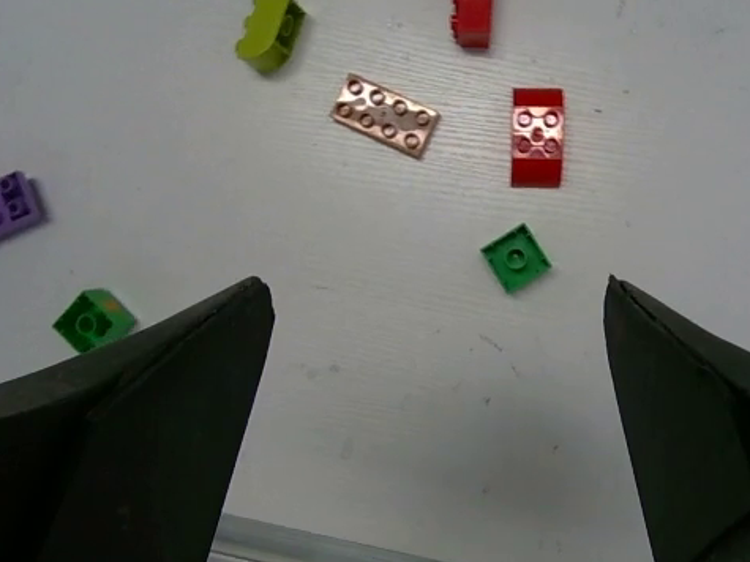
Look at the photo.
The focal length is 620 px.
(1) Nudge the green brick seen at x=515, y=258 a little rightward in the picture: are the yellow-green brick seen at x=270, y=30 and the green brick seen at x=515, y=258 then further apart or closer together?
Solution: further apart
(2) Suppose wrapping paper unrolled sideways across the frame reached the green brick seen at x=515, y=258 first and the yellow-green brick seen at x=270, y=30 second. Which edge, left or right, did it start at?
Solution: right
